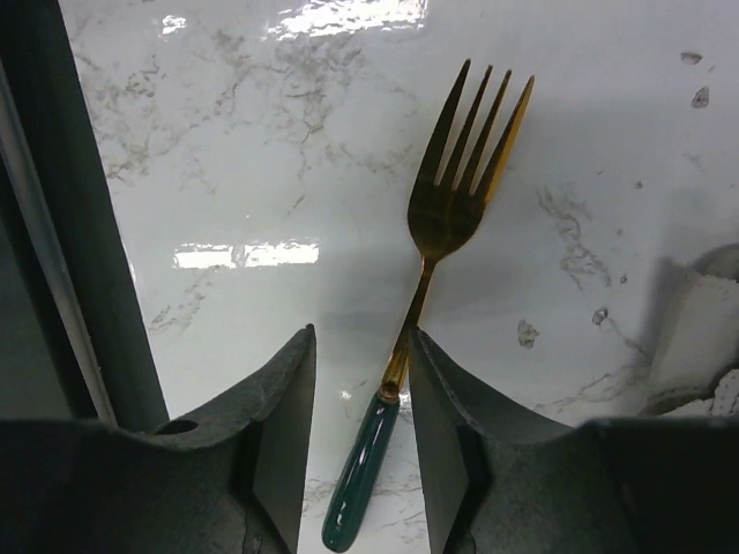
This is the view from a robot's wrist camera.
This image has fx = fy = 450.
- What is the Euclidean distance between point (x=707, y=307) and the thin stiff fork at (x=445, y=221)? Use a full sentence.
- A string stretched from point (x=707, y=307) to the thin stiff fork at (x=445, y=221) would measure 7.9 cm.
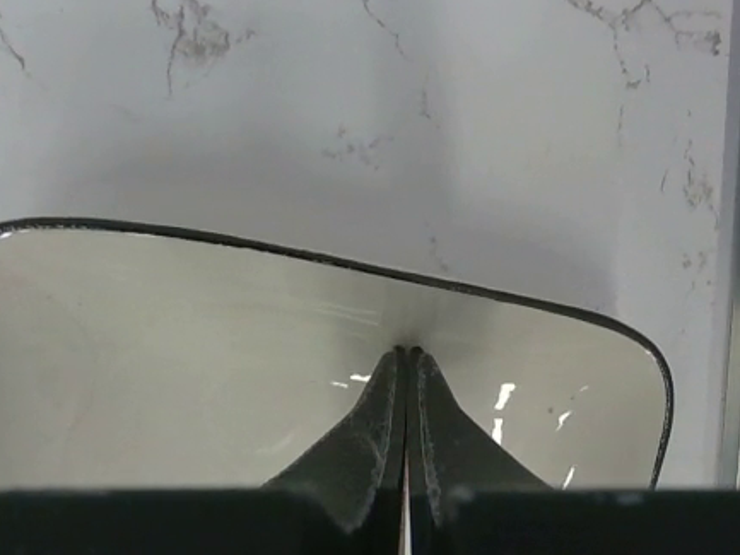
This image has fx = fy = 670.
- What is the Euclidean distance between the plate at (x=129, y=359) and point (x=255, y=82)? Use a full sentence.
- A string stretched from the plate at (x=129, y=359) to point (x=255, y=82) would measure 6.8 cm.
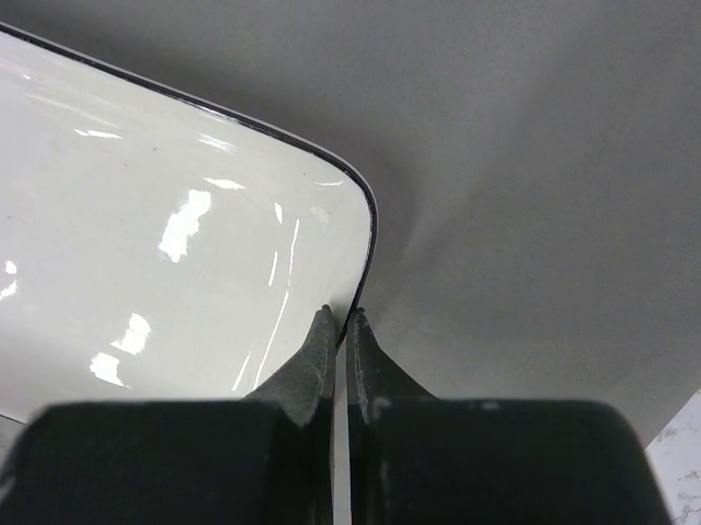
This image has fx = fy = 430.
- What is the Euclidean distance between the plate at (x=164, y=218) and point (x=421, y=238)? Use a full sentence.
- A string stretched from the plate at (x=164, y=218) to point (x=421, y=238) would measure 9.9 cm.
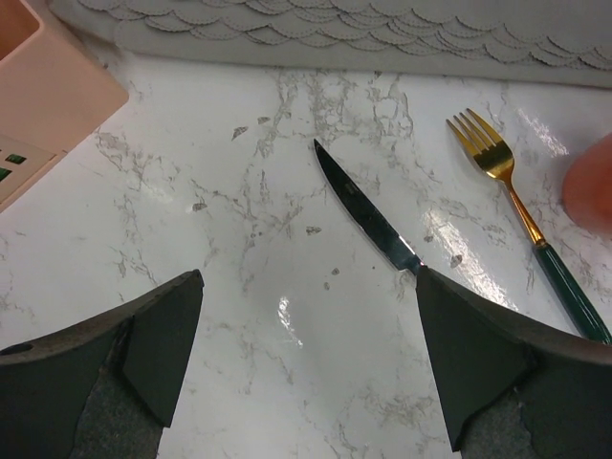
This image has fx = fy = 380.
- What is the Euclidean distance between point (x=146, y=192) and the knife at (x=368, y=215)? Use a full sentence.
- A string stretched from point (x=146, y=192) to the knife at (x=368, y=215) would measure 16.4 cm.
